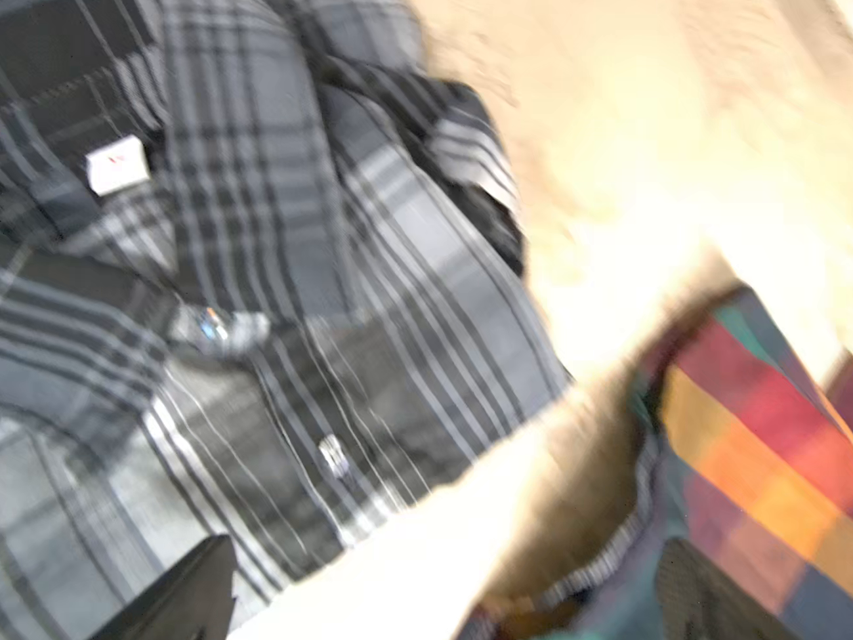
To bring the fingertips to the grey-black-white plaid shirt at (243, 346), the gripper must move 7.4cm to the left, 0.1cm up and 8.3cm forward.
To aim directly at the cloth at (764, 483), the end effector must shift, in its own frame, down.
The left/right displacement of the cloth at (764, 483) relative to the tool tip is 19.4cm to the right.
